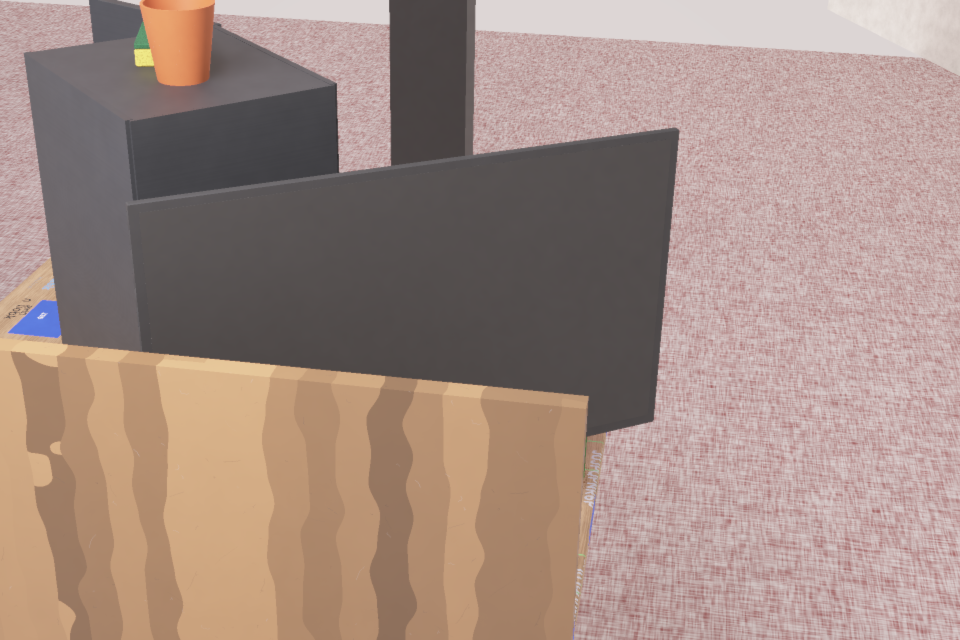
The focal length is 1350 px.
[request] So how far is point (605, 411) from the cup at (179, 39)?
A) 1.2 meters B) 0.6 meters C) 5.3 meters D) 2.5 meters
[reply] B
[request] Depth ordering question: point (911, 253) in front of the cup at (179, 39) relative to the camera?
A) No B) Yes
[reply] A
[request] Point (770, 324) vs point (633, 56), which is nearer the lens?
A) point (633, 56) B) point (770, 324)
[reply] B
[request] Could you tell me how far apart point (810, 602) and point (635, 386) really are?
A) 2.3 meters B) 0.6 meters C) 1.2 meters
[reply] C
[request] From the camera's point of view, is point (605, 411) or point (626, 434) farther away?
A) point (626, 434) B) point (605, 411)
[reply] A
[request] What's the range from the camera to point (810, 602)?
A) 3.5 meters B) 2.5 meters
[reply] B
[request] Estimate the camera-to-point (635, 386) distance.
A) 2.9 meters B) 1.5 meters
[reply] B
